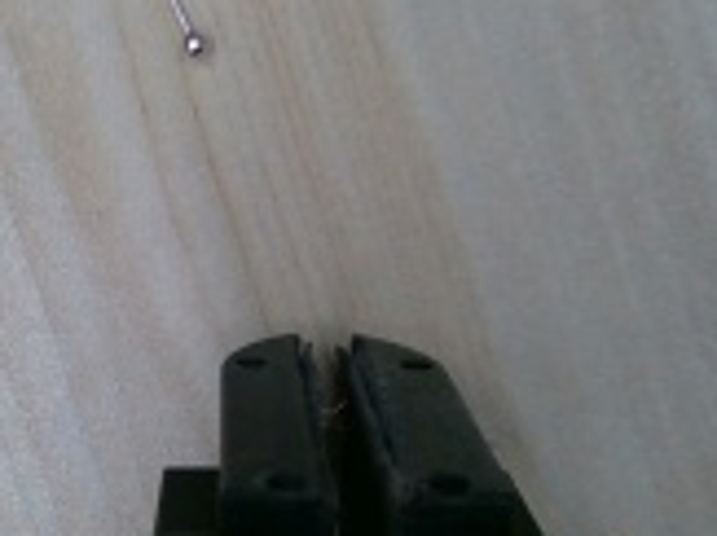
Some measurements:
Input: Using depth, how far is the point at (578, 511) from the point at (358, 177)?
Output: ~0.047 m
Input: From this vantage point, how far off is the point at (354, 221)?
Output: Maybe 0.110 m.
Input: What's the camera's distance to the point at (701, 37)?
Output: It's roughly 0.112 m from the lens.
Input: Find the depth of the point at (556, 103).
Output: I'd say 0.111 m.
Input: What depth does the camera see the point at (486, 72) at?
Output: It's roughly 0.110 m from the lens.
